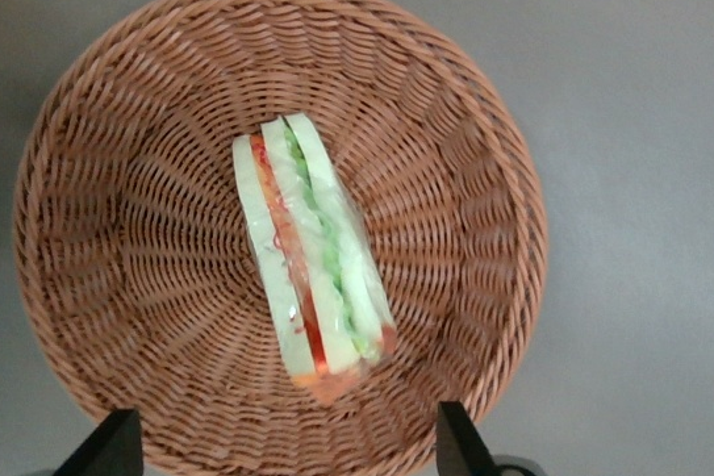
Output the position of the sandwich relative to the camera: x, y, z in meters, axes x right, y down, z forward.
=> [-0.022, 0.009, 0.227]
